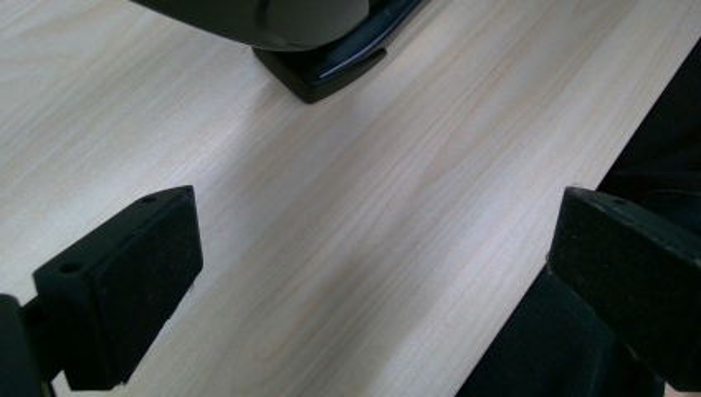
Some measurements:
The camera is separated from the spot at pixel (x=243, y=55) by 0.18 metres.
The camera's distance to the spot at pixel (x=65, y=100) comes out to 0.17 metres.
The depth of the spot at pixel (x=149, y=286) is 0.07 metres.
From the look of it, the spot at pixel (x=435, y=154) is 0.18 metres from the camera.
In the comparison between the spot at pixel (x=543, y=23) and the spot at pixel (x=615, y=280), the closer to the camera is the spot at pixel (x=615, y=280).
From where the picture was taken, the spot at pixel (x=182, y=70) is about 0.17 metres away.
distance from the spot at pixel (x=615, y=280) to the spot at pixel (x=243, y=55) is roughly 0.18 metres
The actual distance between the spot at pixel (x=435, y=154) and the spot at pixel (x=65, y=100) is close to 0.18 metres.
